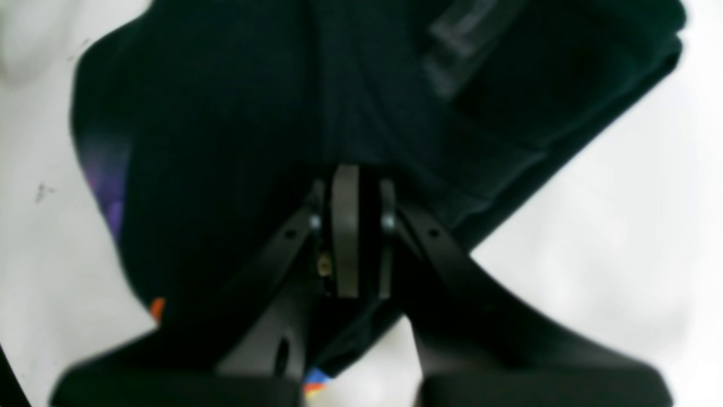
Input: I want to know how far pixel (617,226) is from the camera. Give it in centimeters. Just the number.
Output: 14.3
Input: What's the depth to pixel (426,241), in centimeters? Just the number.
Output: 7.8
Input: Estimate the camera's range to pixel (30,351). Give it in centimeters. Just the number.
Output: 18.2
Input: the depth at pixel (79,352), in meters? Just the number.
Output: 0.175
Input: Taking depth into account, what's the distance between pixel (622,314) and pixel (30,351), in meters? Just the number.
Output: 0.321
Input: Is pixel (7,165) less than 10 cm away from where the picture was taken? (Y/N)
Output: N
